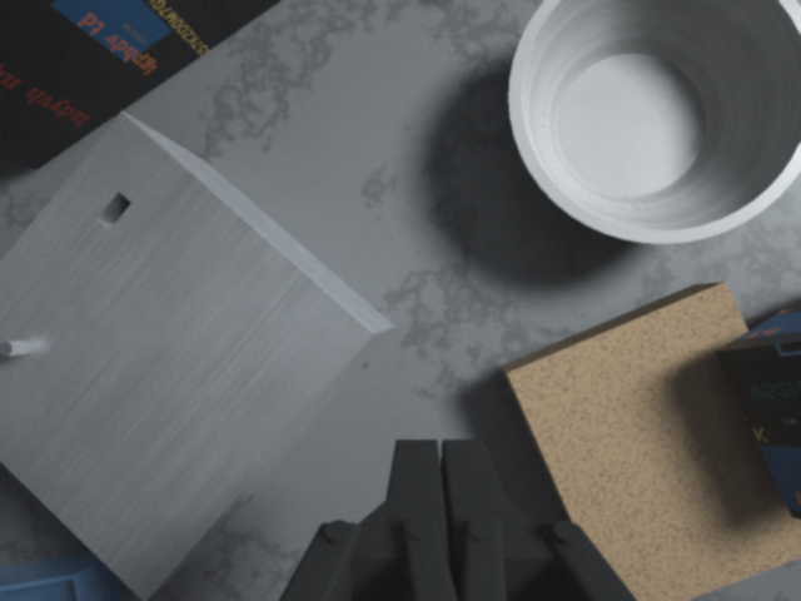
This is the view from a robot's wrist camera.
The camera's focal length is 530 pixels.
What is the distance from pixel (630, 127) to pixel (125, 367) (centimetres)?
20.7
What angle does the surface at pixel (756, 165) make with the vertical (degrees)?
28
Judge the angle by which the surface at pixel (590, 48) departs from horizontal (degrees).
50
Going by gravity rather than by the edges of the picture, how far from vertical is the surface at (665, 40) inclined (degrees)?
40
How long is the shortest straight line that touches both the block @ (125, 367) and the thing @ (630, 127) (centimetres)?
7.4
